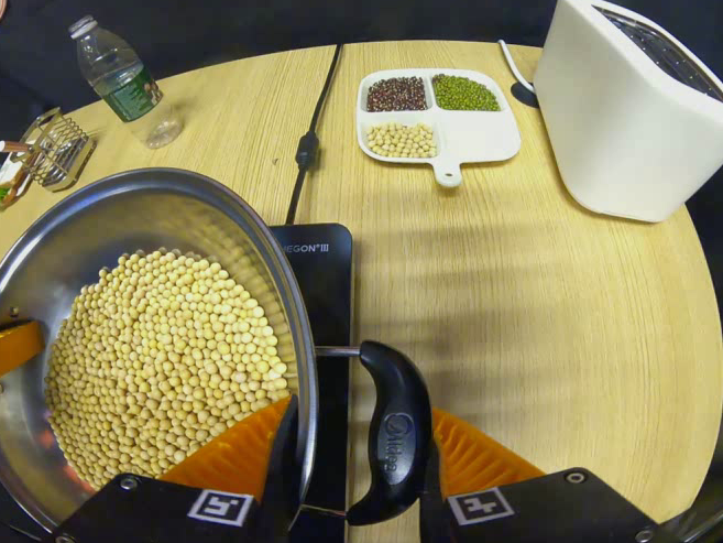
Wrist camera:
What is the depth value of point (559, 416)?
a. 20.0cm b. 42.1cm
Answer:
a
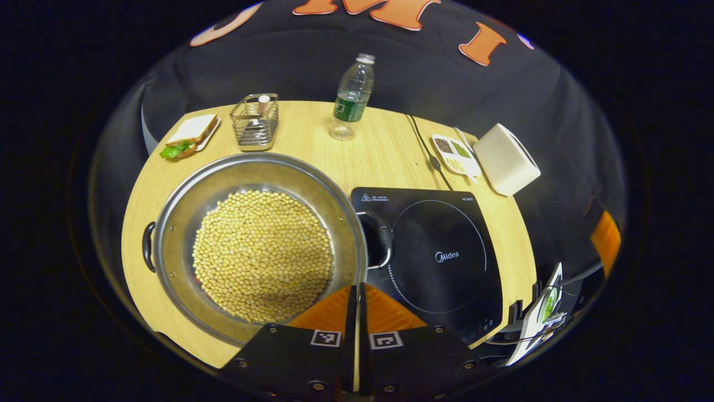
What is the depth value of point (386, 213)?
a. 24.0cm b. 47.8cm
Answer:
a
